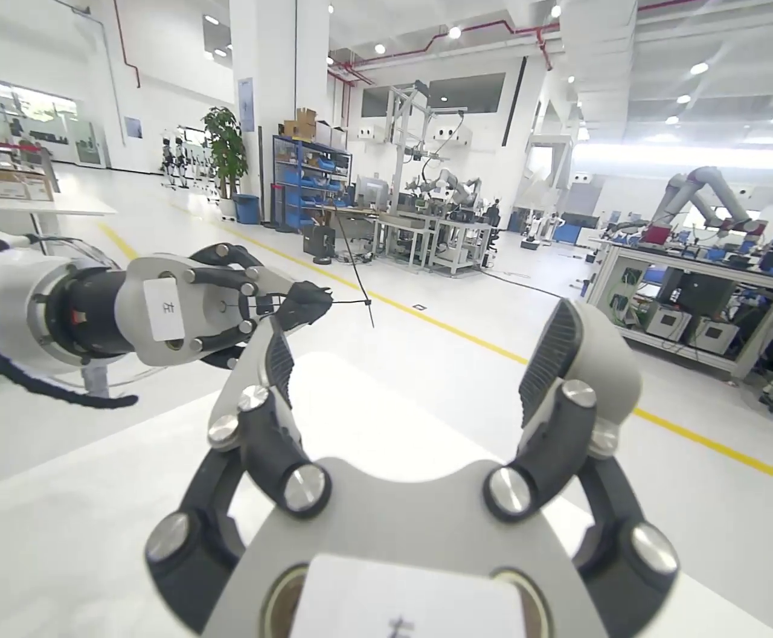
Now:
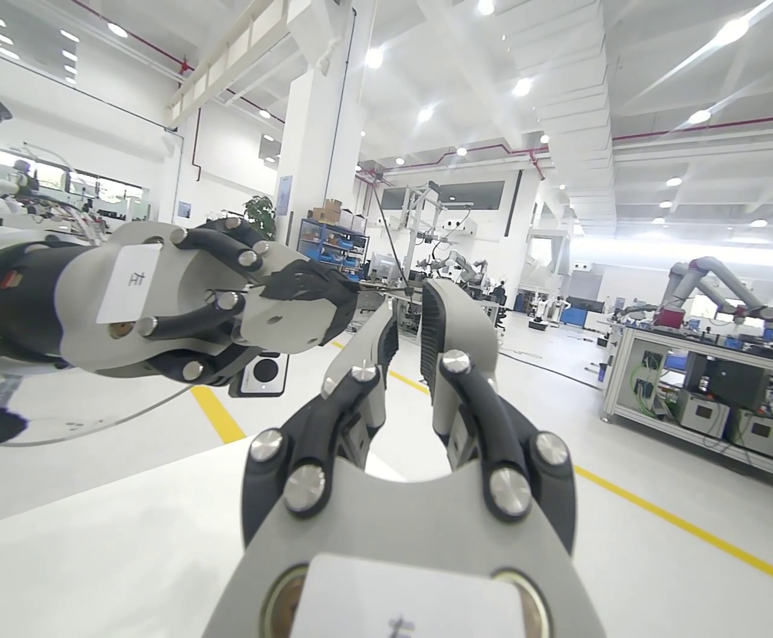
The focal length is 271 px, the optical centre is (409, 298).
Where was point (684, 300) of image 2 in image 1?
[674, 215]
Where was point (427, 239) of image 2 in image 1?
[416, 156]
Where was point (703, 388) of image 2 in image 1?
[673, 299]
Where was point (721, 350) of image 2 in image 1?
[697, 264]
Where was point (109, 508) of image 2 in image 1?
[166, 432]
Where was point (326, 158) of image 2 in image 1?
[288, 49]
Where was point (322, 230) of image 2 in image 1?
[298, 149]
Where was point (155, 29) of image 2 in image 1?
out of view
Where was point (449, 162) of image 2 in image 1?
[439, 49]
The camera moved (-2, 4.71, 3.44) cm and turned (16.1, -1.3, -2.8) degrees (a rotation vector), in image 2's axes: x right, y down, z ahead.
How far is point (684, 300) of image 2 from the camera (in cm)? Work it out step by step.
In image 1: (674, 215)
Lens distortion: small
Corrected for the turn = (674, 215) rotated by (-16.1, 1.3, 2.8) degrees = (678, 305)
Shift in x = 678 - 684 = -6 px, too small to triangulate
Depth ≈ 258.4 cm
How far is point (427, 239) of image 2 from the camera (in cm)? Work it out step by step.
In image 1: (416, 156)
Lens distortion: small
Corrected for the turn = (416, 156) rotated by (-16.1, 1.3, 2.8) degrees = (426, 243)
Shift in y = 243 - 239 = 4 px, too small to triangulate
Depth ≈ 482.7 cm
